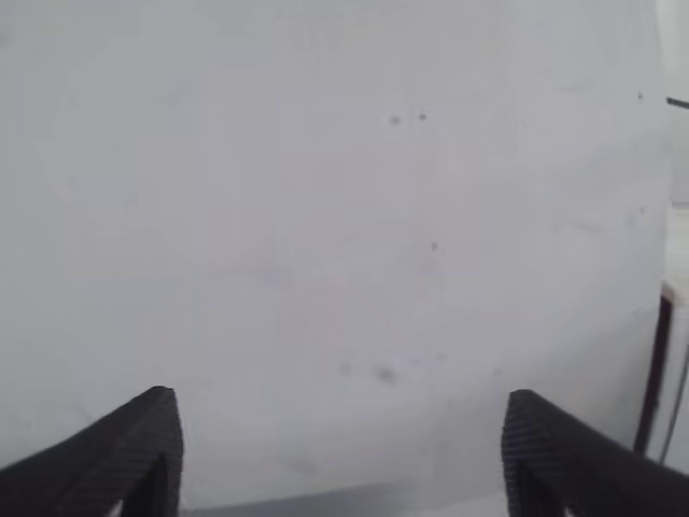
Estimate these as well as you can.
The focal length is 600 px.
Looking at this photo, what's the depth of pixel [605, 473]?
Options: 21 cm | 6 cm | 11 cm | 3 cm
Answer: 6 cm
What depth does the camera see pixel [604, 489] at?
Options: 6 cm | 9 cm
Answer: 6 cm
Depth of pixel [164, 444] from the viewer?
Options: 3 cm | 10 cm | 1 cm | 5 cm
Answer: 10 cm
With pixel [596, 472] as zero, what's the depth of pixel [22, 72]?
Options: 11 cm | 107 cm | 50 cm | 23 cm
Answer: 23 cm
